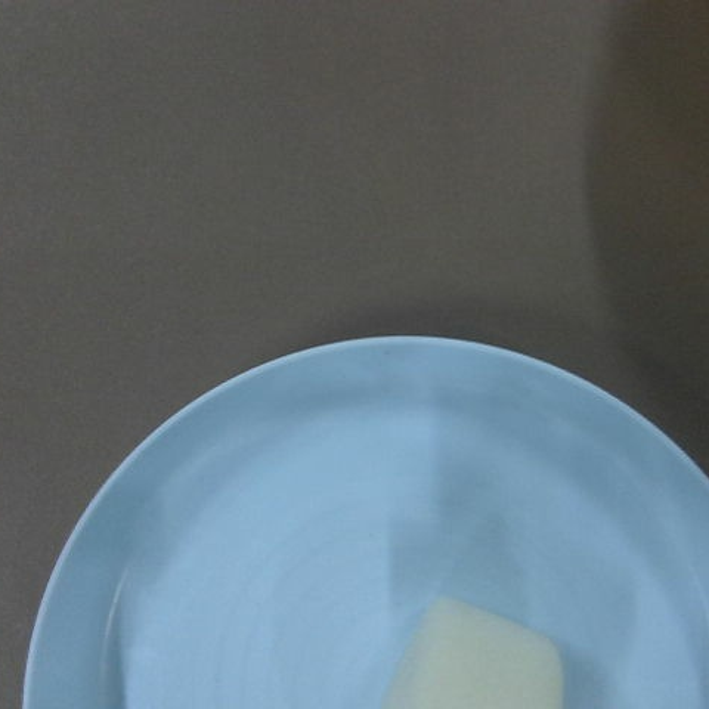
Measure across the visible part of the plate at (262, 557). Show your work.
Actual size ≈ 7.8 cm
Opposite edges: (412, 337), (412, 632)
Size in the image = 632 − 337 = 295 px
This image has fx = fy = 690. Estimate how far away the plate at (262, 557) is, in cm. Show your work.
Distance from the camera = focal length × actual size / size in the image = 690 × 7.8 / 295 = 18.2 cm
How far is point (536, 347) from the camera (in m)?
0.186
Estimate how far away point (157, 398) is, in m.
0.190
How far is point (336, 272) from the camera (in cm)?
18.9
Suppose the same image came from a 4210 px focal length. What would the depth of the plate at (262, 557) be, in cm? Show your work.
Distance from the camera = focal length × actual size / size in the image = 4210 × 7.8 / 295 = 111.3 cm
